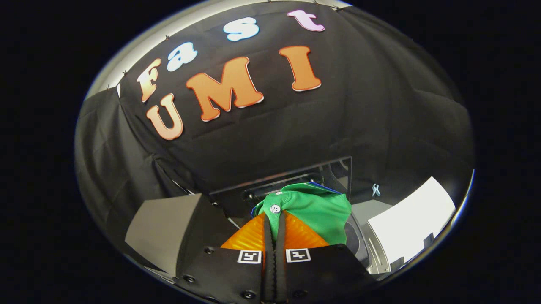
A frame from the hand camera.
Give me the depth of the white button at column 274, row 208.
13.8 cm
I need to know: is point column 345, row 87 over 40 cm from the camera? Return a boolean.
true
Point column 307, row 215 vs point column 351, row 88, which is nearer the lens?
point column 307, row 215
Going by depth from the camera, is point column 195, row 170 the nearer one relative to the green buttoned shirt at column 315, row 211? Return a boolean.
false
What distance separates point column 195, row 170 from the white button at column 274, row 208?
92.3 cm
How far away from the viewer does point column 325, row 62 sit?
54.9 cm
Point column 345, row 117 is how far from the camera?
69.7 cm
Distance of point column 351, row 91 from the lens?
62.3 cm
